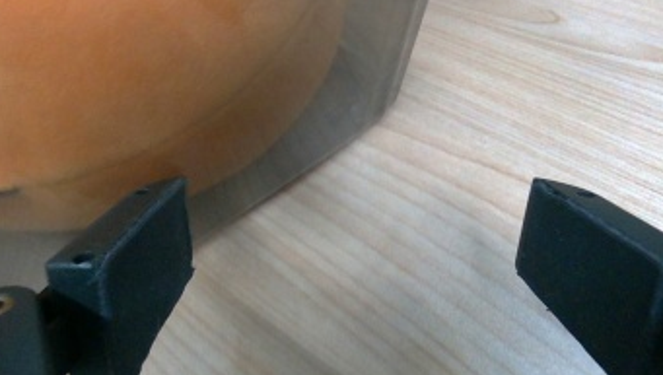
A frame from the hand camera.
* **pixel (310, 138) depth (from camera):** 140 millimeters.
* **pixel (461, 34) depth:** 192 millimeters.
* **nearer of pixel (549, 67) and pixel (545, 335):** Pixel (545, 335).
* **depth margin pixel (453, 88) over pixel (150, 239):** 101 millimeters.
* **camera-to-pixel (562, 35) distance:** 191 millimeters.
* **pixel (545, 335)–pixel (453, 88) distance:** 98 millimeters.
